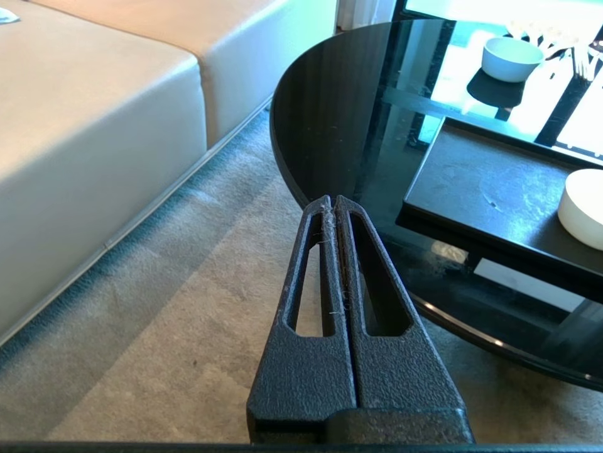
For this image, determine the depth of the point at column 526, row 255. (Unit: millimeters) 489 millimetres
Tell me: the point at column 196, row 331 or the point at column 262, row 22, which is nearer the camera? the point at column 196, row 331
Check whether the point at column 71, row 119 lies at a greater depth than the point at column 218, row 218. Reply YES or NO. NO
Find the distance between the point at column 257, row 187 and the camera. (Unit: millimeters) 1206 millimetres
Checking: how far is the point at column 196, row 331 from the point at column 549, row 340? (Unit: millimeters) 672 millimetres
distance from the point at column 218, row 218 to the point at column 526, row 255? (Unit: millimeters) 797 millimetres
